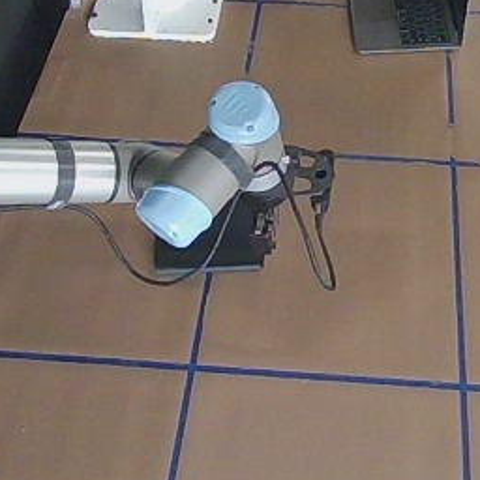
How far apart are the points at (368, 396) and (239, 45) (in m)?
0.748
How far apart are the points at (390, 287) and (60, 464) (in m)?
0.536
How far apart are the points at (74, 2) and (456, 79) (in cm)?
81.9
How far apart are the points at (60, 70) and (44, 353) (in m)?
0.580
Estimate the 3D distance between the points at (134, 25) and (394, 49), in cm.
53.5
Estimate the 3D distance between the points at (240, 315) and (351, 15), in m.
0.697
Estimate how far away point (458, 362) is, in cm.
102.8
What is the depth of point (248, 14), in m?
1.455
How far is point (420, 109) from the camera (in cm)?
131.0
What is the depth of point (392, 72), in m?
1.361
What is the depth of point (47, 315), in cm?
107.0
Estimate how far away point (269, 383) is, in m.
1.008
